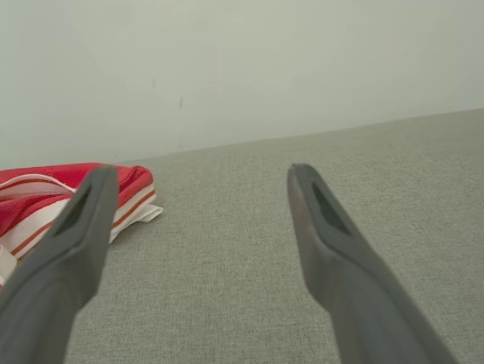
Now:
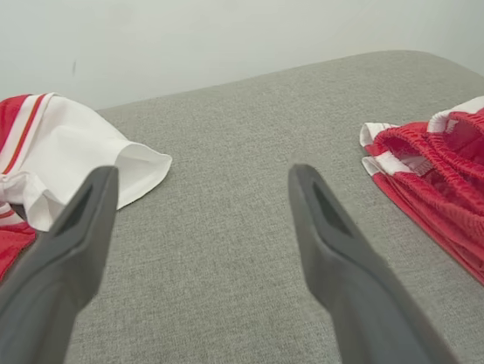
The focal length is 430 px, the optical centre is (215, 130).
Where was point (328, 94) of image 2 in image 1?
[455, 154]
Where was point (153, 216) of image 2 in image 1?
[284, 274]
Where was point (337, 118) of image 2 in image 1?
[471, 184]
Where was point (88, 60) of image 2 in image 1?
[197, 96]
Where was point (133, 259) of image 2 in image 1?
[268, 319]
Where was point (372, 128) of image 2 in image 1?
out of view
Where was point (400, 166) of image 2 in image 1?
out of view
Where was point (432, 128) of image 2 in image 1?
out of view
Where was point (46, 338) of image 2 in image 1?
on the gripper
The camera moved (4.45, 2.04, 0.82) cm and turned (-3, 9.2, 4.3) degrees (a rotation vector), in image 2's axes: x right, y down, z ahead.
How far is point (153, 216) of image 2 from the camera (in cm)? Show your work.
Match in image 1: (284, 274)
Lens distortion: small
With the camera's turn undone = (284, 274) rotated by (3, -9.2, -4.3) degrees = (223, 245)
Disparity in x = 223 − 153 = 70 px
Pixels from centre = 223 − 215 = 8 px
Depth = (focal length × move right − pixels from centre × move ahead) ÷ disparity = (430 × 4.45 − 8 × 0.82) ÷ 70 = (1913.5 − 6.56) ÷ 70 = 1906.94 ÷ 70 = 27.2 cm
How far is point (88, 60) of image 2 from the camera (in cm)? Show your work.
Match in image 1: (197, 96)
Lens distortion: small
With the camera's turn undone = (197, 96) rotated by (3, -9.2, -4.3) degrees = (123, 76)
Disparity in x = 123 − 88 = 35 px
Pixels from centre = 123 − 215 = -92 px
Depth = (focal length × move right − pixels from centre × move ahead) ÷ disparity = (430 × 4.45 − (-92) × 0.82) ÷ 35 = (1913.5 − (-75.44)) ÷ 35 = 1988.94 ÷ 35 = 56.8 cm
